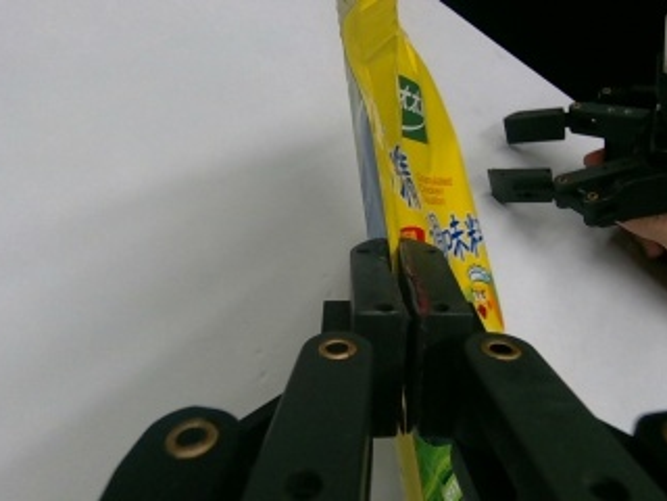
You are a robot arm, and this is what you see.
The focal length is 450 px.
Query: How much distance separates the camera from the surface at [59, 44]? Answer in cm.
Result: 26.6 centimetres
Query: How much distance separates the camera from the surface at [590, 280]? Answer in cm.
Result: 28.5 centimetres
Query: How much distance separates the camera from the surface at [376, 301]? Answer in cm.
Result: 8.3 centimetres
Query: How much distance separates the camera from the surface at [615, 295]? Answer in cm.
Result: 28.5 centimetres
